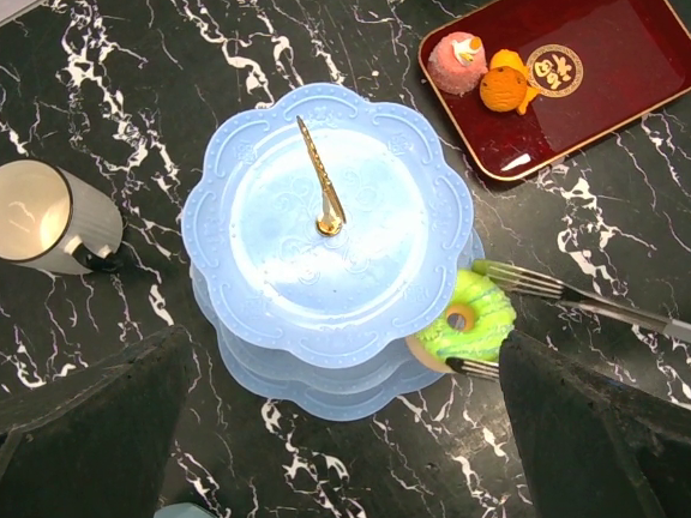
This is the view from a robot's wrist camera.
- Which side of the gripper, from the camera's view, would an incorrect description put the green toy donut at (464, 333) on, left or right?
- Left
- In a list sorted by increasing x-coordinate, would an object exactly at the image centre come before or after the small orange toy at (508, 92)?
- Before
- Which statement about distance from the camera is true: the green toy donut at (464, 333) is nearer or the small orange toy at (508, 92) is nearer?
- The green toy donut is nearer
